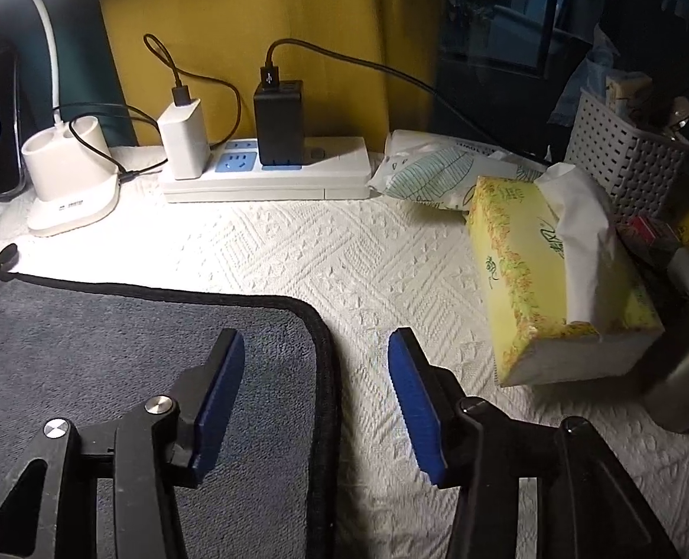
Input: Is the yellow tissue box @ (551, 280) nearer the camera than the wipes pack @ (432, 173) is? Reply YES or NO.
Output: YES.
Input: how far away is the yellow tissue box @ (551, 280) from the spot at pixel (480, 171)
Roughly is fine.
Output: Approximately 119 millimetres.
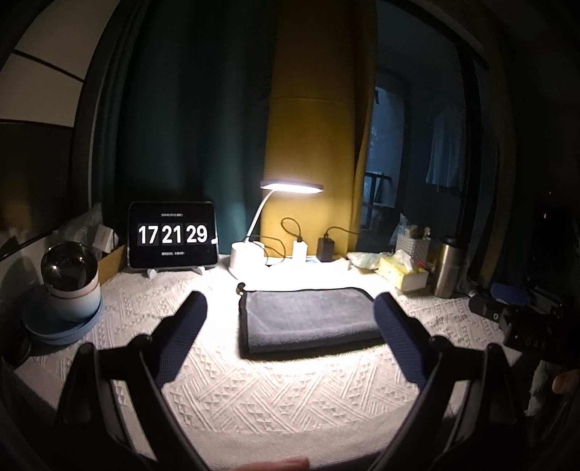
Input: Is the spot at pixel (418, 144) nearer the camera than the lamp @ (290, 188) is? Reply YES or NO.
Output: NO.
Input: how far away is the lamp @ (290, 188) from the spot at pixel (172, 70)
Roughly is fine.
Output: Approximately 505 millimetres.
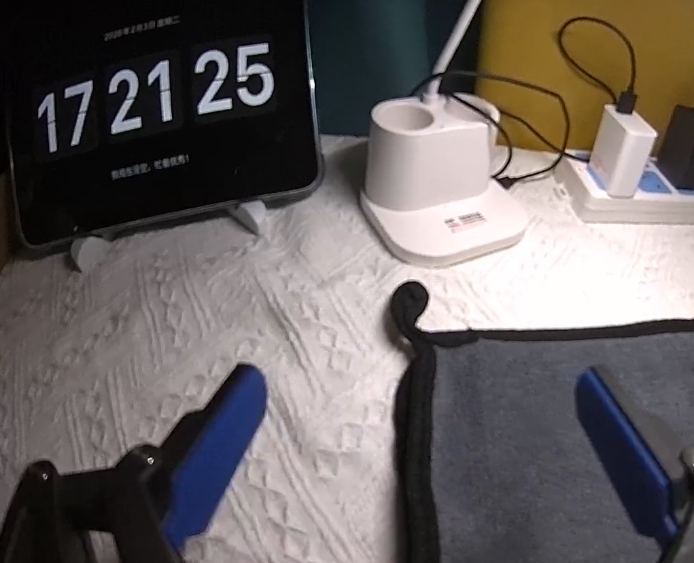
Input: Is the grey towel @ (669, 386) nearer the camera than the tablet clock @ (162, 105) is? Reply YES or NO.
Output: YES.
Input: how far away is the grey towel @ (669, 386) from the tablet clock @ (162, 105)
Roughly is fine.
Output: Approximately 366 millimetres.
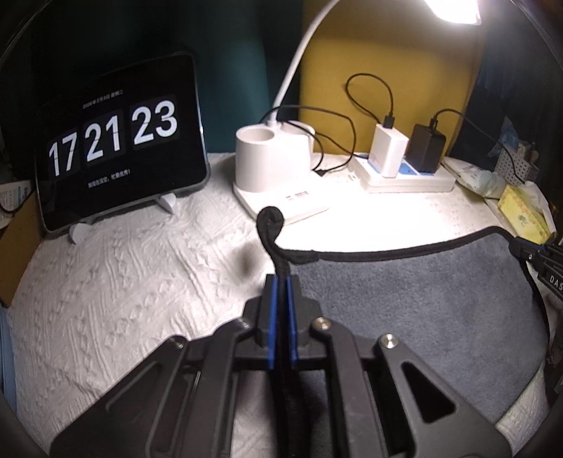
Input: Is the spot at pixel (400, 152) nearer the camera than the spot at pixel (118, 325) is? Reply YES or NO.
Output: NO.
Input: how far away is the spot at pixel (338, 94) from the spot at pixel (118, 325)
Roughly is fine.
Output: Approximately 358 millimetres.
